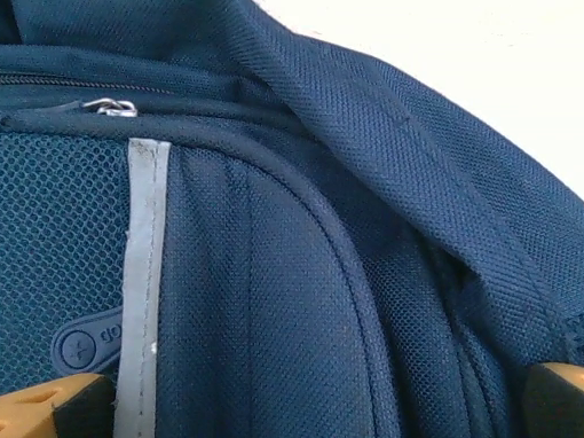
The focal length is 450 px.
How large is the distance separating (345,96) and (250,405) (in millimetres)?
70

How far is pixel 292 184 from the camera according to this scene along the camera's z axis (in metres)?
0.097

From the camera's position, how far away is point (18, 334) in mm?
104

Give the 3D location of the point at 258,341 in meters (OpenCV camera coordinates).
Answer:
(-0.007, 0.026, 0.095)

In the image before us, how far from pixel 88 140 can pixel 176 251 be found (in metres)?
0.034

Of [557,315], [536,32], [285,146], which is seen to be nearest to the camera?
[557,315]

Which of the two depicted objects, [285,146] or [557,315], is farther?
[285,146]

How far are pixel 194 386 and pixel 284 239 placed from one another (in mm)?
36

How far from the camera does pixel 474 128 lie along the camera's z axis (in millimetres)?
107

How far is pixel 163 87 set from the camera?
122 mm

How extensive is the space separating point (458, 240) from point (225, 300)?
0.051 m

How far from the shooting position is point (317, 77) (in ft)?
0.330

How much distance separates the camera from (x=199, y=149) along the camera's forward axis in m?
0.101

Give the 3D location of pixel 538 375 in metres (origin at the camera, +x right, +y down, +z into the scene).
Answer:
(0.049, 0.031, 0.085)

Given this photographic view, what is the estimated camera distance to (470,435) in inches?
3.44

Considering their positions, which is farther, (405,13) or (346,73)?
(405,13)

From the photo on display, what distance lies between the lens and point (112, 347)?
0.098 metres

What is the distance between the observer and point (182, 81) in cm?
12.0

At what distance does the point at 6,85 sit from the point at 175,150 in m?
0.068

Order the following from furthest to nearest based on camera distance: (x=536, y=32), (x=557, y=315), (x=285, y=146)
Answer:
(x=536, y=32), (x=285, y=146), (x=557, y=315)

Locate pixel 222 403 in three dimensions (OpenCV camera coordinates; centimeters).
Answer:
(-1.5, 3.9, 9.5)

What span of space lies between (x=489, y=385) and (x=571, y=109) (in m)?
0.098
